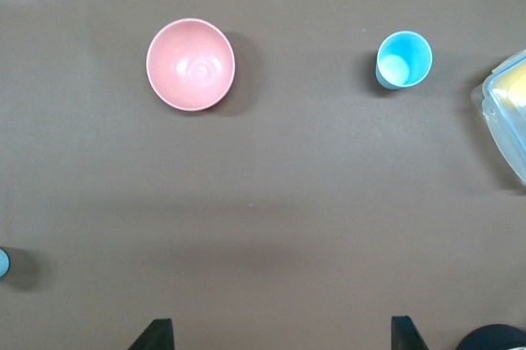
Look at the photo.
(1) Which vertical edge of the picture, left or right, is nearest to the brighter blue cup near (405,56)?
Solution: right
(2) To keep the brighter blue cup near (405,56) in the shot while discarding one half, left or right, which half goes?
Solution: left
